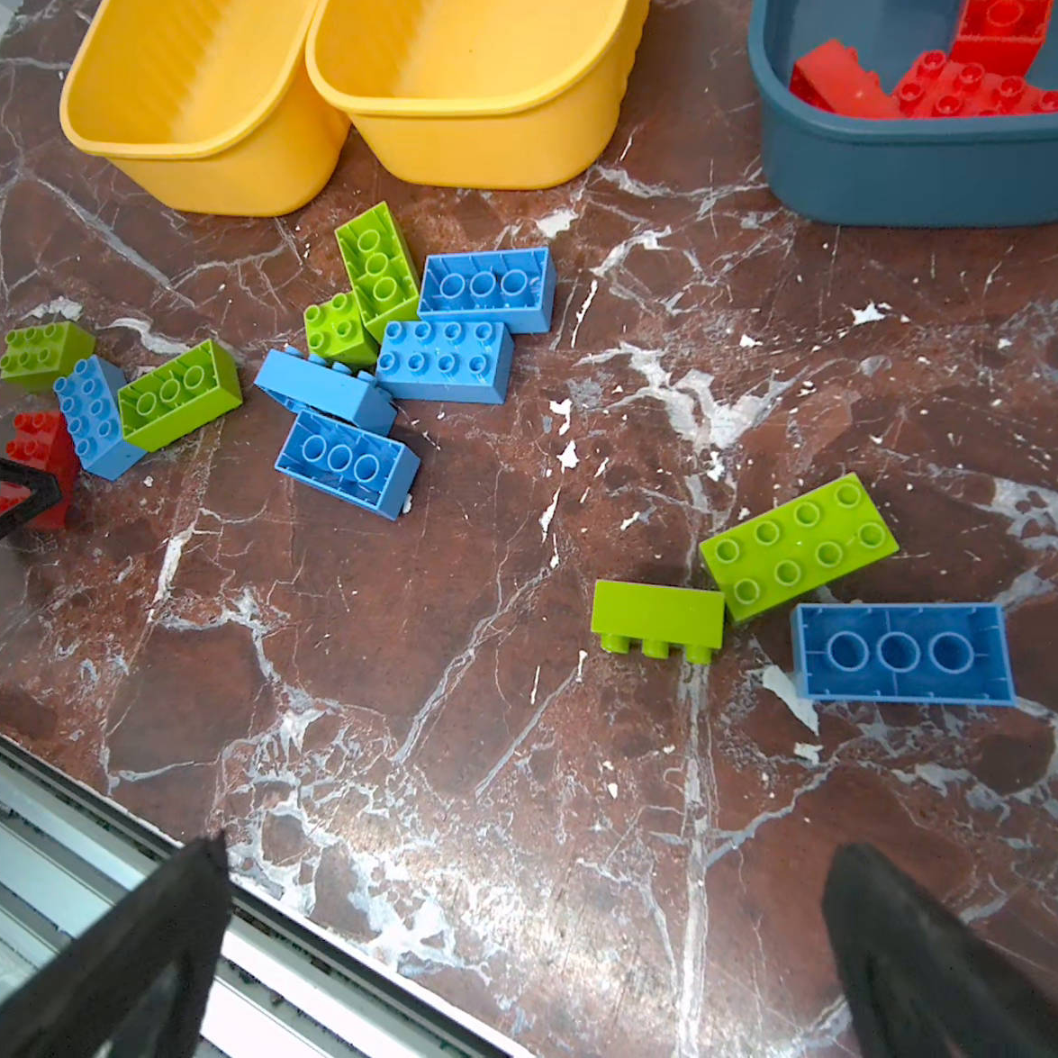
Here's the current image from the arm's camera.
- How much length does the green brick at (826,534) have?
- 0.064 m
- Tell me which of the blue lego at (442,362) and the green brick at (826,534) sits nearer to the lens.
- The green brick
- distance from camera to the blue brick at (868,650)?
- 0.222 m
